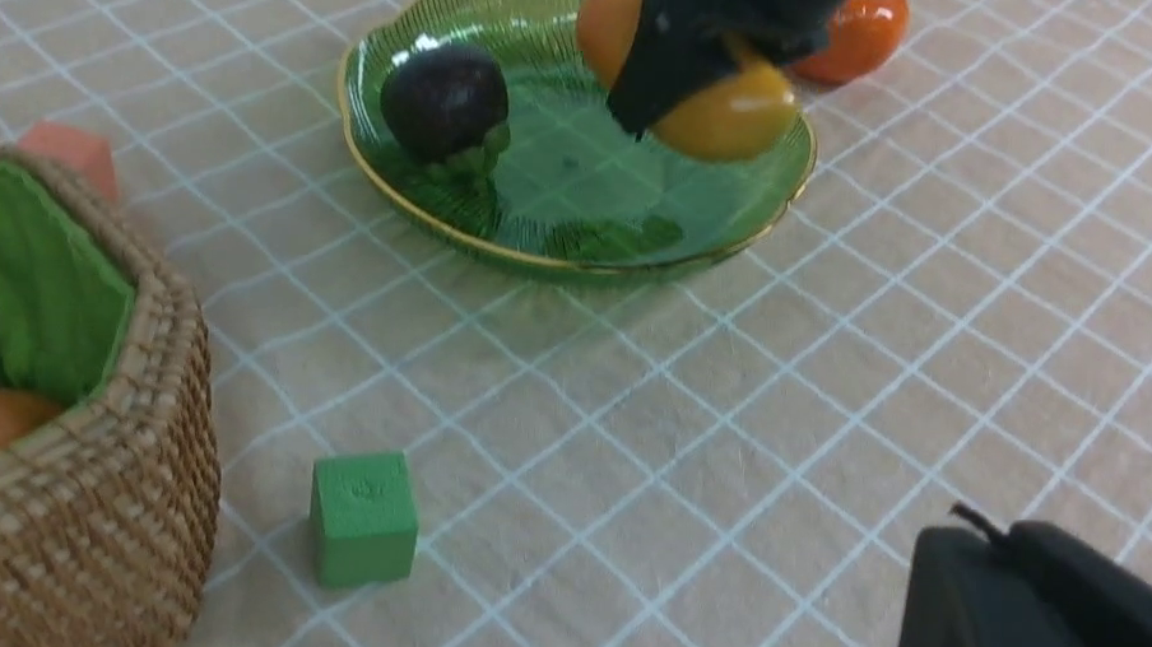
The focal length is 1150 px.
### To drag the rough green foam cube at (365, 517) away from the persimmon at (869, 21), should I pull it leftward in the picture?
yes

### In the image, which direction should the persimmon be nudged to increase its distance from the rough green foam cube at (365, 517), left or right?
right

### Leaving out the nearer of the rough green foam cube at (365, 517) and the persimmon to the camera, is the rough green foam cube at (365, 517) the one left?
no

